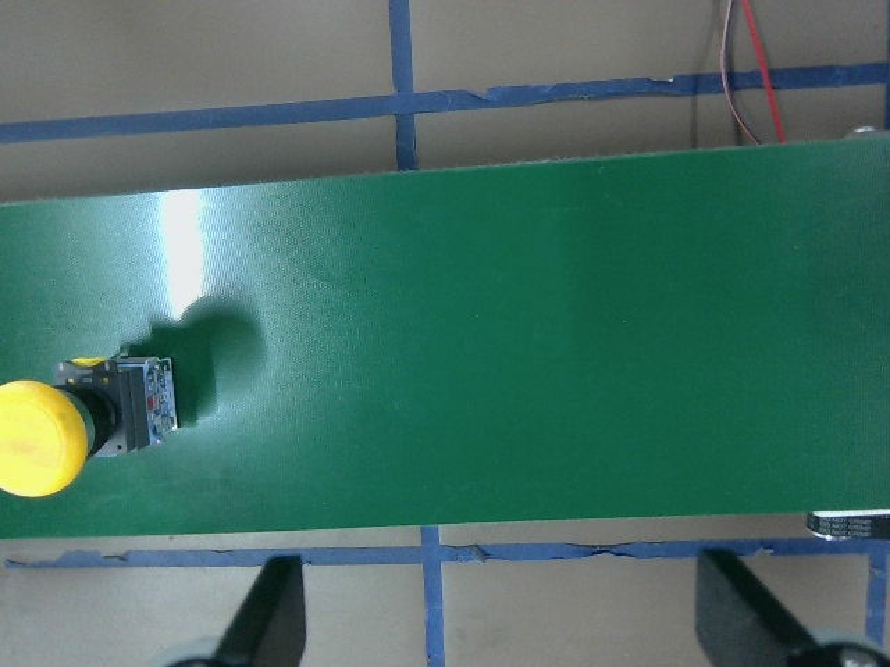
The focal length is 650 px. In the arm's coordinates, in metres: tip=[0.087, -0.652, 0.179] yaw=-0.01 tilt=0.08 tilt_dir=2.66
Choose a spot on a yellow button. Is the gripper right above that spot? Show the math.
Yellow button: at (70, 424)
Where the gripper would land: (495, 449)
Error right in the image ≈ -0.147 m
Error up in the image ≈ 0.025 m
Image right, in the arm's axes = (cos(yaw), sin(yaw)) = (cos(-0.01), sin(-0.01)) = (1.000, -0.010)
Image up, in the arm's axes = (-sin(yaw), cos(yaw)) = (0.010, 1.000)
Move = error right * image right + error up * image up = -0.147 * (1.000, -0.010) + 0.025 * (0.010, 1.000) = (-0.147, 0.026) m
New position = tip + move = (0.087, -0.652) + (-0.147, 0.026) = (-0.060, -0.626) m
Distance to move = sqrt((-0.147)^2 + 0.026^2) = 0.149 m
Lined up (within 0.02 m)? 0.149 >= 0.02, so no
